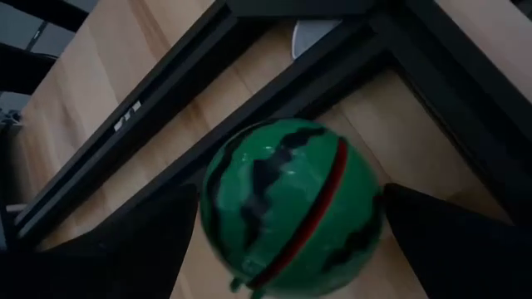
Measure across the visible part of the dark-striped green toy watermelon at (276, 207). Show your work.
True span: about 6.0 cm
Endpoints: (200, 210), (376, 205)
Span in the image = sqrt((376 - 200)^2 + (210 - 205)^2) = 176 px
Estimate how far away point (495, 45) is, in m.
0.10
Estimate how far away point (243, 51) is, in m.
0.15
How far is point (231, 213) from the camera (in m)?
0.09
